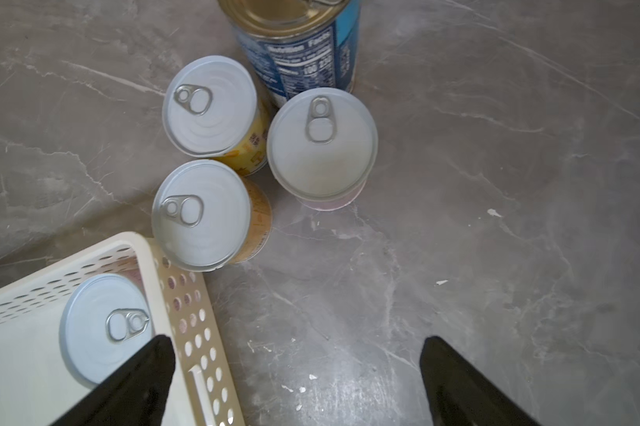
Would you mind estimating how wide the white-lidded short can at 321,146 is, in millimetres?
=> 76 mm.
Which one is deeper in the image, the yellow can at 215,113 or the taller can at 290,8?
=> The yellow can.
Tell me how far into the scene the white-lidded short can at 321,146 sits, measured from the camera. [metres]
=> 0.184 m.
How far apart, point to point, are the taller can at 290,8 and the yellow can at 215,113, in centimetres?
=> 8.6 cm.
